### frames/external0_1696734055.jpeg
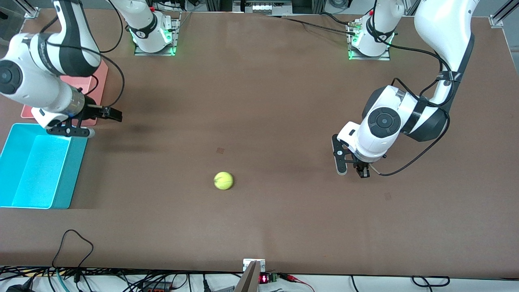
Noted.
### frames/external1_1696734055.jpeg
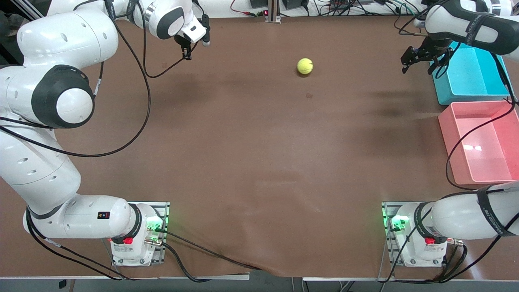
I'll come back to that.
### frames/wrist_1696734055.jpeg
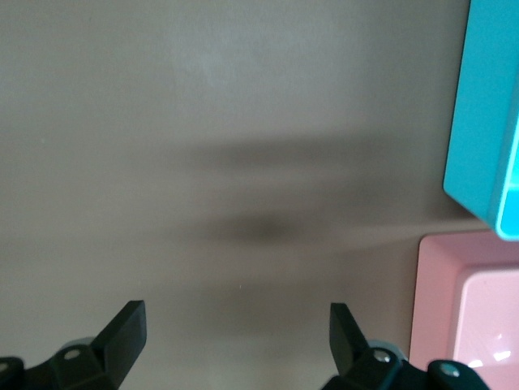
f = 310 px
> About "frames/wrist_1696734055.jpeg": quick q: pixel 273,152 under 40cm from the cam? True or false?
true
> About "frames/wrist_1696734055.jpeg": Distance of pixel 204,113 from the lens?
approx. 32.7cm
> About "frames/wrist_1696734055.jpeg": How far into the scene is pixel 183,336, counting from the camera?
approx. 41.2cm
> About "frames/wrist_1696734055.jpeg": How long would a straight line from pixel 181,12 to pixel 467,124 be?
approx. 29.6cm
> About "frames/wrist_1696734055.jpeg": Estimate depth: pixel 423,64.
approx. 31.3cm
